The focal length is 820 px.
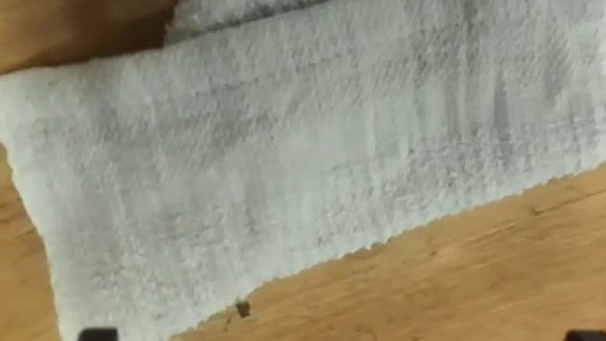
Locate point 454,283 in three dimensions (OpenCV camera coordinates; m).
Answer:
(0.050, 0.038, 0.280)

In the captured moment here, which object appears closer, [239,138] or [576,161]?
[239,138]

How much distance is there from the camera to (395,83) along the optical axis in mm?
229

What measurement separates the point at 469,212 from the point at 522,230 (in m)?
0.02

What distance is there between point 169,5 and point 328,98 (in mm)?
49

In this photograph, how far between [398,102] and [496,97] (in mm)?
28

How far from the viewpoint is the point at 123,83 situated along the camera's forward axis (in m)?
0.21

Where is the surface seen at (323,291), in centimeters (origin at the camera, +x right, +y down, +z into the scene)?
(0.7, 4.0, 27.1)

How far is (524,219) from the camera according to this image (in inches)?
10.77

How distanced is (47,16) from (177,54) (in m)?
0.04

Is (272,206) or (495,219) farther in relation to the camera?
(495,219)

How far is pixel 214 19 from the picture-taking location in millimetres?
211

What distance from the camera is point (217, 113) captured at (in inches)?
8.57

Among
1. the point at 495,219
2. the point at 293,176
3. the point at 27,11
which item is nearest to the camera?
the point at 27,11

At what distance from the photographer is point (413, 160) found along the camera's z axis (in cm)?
24.0

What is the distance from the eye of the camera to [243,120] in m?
0.22

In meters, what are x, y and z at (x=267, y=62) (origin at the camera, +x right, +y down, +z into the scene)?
(-0.010, -0.028, 0.216)

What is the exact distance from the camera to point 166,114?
216 mm

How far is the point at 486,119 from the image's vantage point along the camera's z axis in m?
0.24

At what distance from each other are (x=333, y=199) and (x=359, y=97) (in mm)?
30

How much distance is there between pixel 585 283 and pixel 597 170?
0.04 meters

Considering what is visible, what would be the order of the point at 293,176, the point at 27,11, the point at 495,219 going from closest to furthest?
the point at 27,11 < the point at 293,176 < the point at 495,219

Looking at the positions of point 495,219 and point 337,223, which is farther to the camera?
point 495,219
